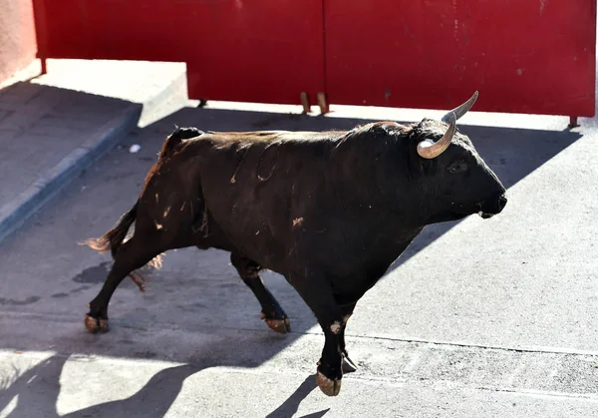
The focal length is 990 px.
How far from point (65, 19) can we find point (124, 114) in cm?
158

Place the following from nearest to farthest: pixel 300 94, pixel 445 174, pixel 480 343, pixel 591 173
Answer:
pixel 445 174 → pixel 480 343 → pixel 591 173 → pixel 300 94

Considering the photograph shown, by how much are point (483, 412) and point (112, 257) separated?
325 cm

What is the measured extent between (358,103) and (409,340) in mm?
4497

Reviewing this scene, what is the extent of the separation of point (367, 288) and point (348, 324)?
1.08 meters

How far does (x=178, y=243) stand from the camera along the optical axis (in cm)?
634

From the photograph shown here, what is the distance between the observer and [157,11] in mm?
10742

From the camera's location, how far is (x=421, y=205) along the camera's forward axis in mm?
5152

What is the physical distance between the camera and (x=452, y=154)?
5.04 meters

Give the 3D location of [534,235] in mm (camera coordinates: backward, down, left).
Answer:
(-7871, 213, -1869)

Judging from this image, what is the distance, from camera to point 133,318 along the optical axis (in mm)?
6820

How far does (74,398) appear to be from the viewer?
581 centimetres

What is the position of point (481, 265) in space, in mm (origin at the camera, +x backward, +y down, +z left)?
(-7438, 426, -1371)

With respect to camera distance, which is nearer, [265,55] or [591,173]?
[591,173]

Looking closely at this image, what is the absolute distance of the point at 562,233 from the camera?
7875mm

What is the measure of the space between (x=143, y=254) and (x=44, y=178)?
2.71m

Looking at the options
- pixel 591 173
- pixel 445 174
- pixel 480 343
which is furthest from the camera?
pixel 591 173

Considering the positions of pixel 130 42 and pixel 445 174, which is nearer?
pixel 445 174

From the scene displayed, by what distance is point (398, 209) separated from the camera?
522 centimetres

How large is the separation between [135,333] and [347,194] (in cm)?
204

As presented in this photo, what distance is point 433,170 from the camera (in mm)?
5070

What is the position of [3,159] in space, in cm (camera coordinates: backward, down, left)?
(-909, -46, 271)

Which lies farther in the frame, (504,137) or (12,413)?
(504,137)
